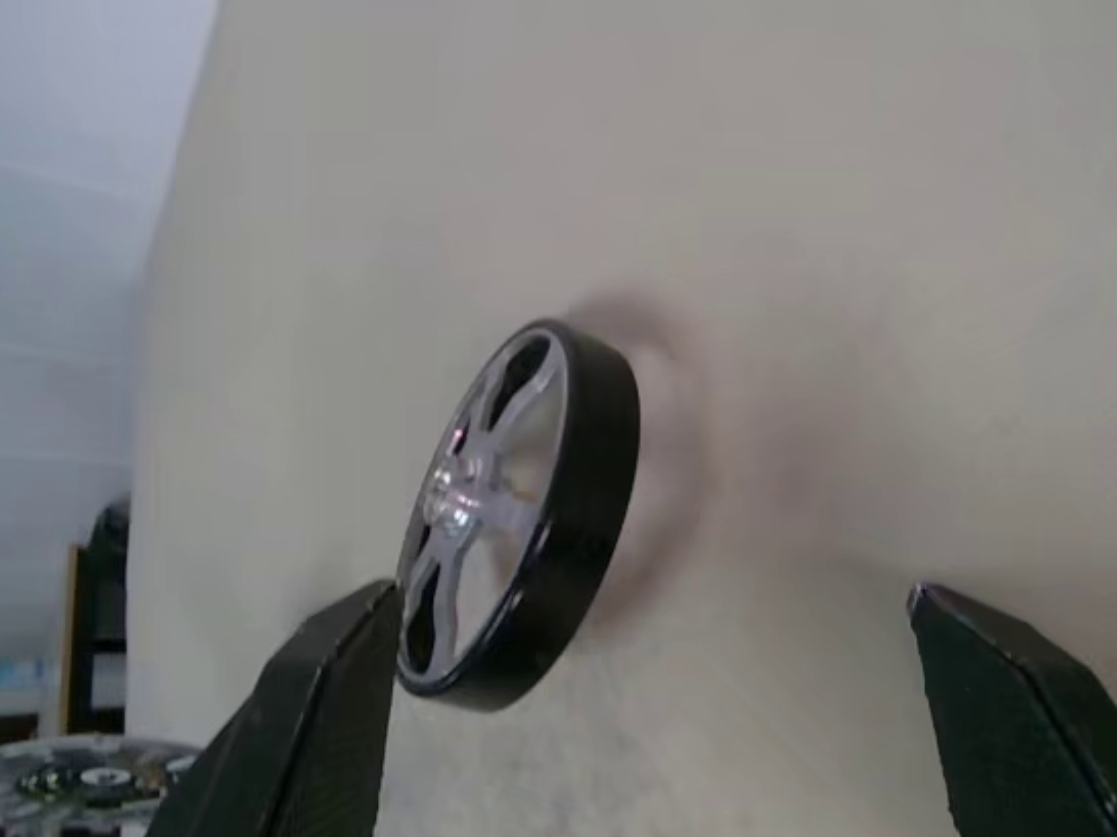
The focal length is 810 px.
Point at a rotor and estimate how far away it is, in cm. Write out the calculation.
Location: (518, 510)
Endpoints: (456, 702), (580, 331)
Span in pixels = sqrt((580 - 456)^2 + (702 - 331)^2) = 391 px
Real span ≈ 6.6 cm
Depth = focal length * real span / span in pixels = 810 * 6.6 / 391 = 13.7 cm
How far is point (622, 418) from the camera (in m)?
0.13
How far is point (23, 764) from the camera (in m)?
0.28
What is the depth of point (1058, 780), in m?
0.07
